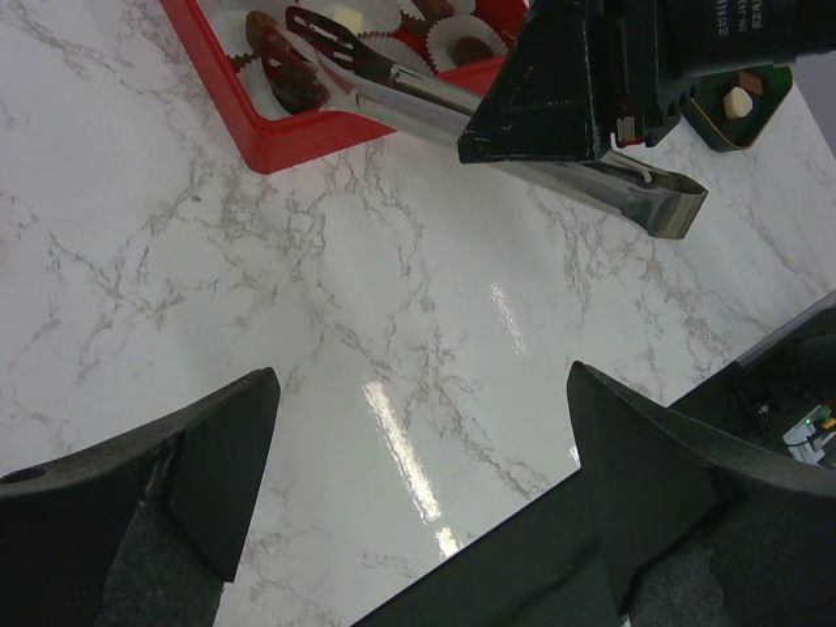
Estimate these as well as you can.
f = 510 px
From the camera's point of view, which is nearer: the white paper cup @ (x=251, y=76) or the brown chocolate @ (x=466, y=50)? The white paper cup
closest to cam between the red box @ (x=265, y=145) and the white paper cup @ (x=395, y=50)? The red box
